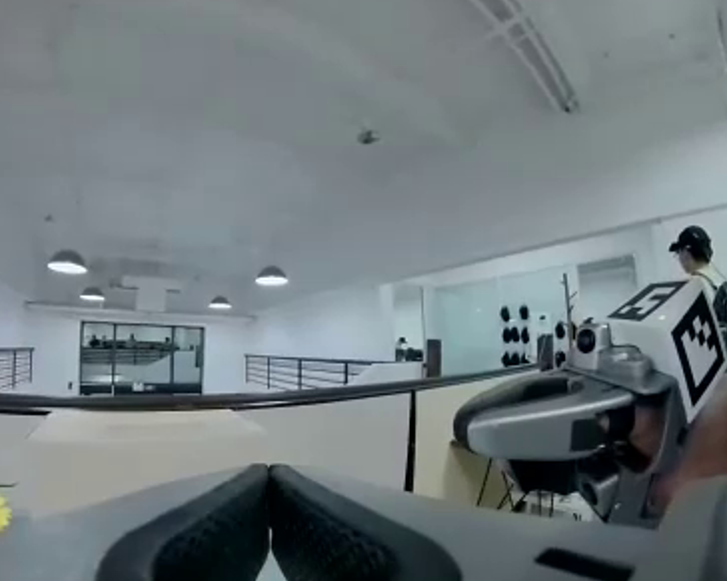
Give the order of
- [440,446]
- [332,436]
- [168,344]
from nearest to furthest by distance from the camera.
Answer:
1. [332,436]
2. [440,446]
3. [168,344]

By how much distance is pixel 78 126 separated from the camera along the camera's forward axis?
1.938m

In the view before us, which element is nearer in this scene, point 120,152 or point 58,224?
point 120,152

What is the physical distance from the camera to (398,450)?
1122 mm

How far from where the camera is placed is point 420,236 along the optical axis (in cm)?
406.7

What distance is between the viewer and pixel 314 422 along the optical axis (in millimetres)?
872

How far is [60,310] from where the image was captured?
4.585 metres

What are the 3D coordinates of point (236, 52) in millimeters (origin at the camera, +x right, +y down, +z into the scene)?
(-897, -2022, 2009)

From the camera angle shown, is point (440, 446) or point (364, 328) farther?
point (364, 328)

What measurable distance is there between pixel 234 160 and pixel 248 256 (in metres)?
2.894

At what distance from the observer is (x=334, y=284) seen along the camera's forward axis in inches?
211.57

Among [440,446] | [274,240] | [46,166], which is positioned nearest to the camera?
[440,446]

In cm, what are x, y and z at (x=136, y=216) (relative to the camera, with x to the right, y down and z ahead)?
(-336.0, -123.5, 365.9)

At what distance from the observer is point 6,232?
2448 millimetres

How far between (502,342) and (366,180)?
10.902 feet

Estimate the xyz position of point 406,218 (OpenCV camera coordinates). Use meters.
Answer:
(0.601, -0.977, 4.225)

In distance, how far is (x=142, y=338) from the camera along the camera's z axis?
5.844 metres

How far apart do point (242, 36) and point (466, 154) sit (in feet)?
9.310

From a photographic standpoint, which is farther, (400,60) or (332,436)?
(400,60)

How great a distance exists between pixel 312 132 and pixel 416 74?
4.017 feet

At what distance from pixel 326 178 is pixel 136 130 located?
95.27 inches

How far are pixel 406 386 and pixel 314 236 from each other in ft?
15.454

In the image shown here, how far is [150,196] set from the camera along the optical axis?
3374mm
